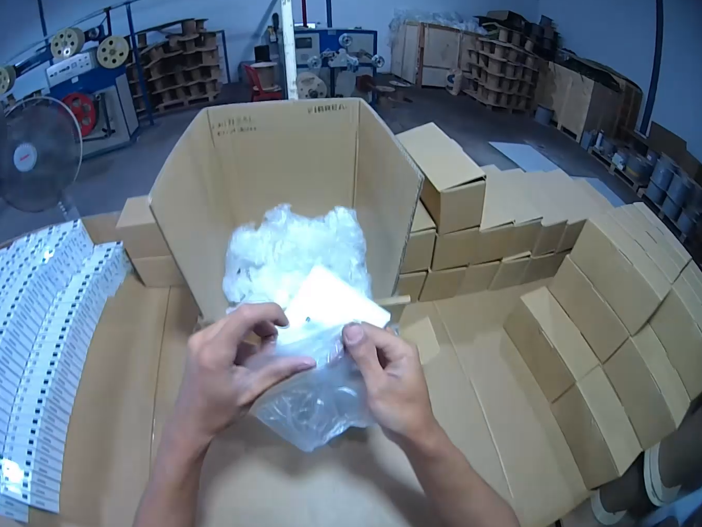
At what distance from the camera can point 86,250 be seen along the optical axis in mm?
597

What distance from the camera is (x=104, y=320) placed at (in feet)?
1.880

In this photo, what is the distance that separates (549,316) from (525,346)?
0.253 feet

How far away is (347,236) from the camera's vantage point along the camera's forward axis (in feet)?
2.157

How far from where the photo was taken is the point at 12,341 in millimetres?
342

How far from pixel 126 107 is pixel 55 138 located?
3974mm

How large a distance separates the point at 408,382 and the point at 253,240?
18.99 inches

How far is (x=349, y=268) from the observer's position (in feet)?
2.114

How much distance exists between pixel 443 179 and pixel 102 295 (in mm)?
776

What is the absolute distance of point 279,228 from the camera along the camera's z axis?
2.117ft

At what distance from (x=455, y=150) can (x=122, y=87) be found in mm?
5058

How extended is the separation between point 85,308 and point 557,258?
1140 millimetres

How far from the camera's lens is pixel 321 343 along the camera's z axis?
267mm

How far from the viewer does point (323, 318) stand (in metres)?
0.295

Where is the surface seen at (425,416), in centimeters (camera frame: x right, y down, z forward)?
(6.9, 13.0, 25.2)

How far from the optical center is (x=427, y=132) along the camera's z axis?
580 millimetres

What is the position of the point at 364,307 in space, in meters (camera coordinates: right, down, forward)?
(0.013, 0.041, 0.303)

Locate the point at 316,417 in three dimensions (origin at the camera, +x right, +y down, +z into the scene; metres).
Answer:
(-0.028, 0.142, 0.273)
